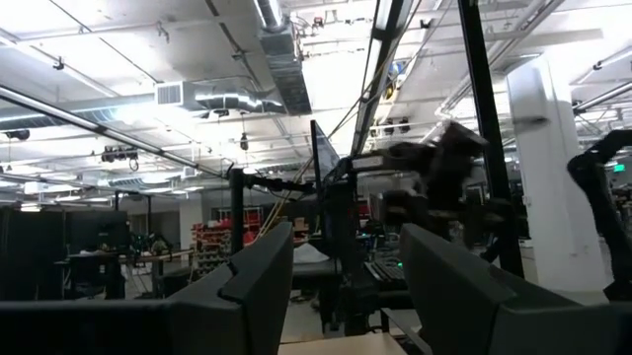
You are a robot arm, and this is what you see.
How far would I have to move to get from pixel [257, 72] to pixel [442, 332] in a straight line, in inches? around 123.5 inches
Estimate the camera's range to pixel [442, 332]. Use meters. around 0.077 meters
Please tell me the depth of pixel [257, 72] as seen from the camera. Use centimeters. around 297.0 centimeters
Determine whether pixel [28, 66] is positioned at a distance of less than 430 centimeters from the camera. yes
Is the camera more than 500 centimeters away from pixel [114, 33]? no
